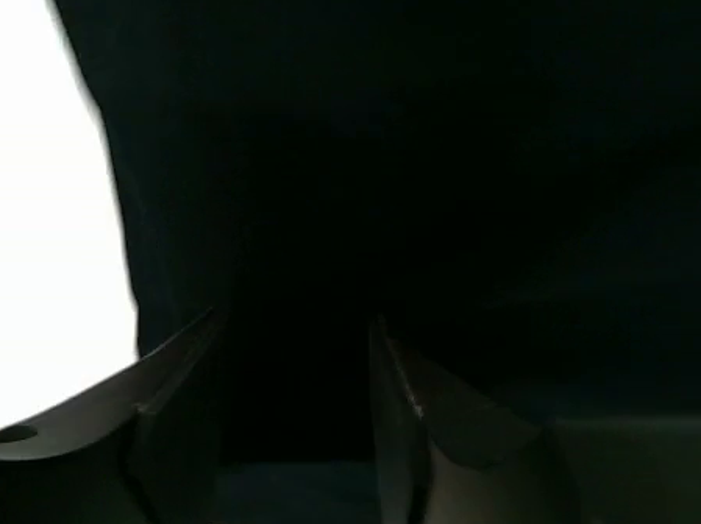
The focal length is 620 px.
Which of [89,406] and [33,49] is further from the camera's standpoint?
[33,49]

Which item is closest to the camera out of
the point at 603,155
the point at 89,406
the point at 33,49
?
the point at 89,406

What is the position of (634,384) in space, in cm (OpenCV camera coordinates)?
(6.2, 2.7, 13.8)

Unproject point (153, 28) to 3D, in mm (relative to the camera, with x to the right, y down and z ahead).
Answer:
(-39, -46, 118)

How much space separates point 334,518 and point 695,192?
153 millimetres

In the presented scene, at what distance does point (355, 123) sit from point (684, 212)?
0.062 m

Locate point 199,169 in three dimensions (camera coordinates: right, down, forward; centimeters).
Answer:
(-3.4, -2.1, 13.5)

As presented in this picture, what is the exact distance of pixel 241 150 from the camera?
0.129 m

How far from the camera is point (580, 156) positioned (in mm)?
111

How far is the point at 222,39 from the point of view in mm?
115

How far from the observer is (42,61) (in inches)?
5.23

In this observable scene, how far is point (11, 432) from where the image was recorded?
0.241 ft

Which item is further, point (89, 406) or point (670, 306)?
point (670, 306)

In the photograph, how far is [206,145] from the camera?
13.1 centimetres

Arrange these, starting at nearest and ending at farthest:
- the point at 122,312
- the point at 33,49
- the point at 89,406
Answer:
the point at 89,406 → the point at 33,49 → the point at 122,312

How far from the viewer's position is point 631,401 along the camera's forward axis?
0.141 metres

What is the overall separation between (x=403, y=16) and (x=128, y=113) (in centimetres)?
6.6

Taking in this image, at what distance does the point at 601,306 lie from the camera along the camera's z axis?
12.8cm

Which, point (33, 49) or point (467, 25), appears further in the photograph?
point (33, 49)

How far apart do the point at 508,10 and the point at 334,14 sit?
0.029 m

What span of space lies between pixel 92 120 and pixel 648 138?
117mm

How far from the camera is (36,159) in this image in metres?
0.153

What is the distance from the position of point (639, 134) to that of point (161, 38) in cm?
9.0
